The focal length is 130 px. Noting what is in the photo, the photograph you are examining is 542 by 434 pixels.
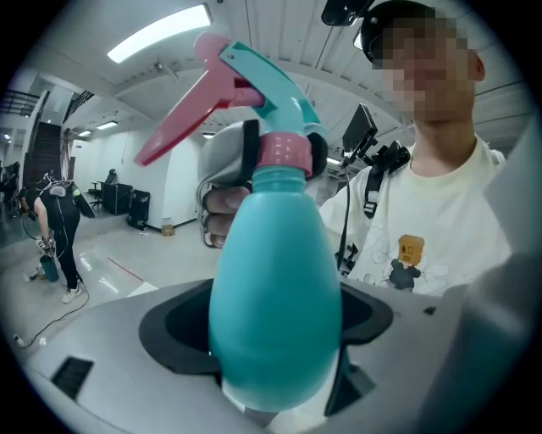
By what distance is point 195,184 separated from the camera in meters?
3.88

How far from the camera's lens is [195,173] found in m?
3.71
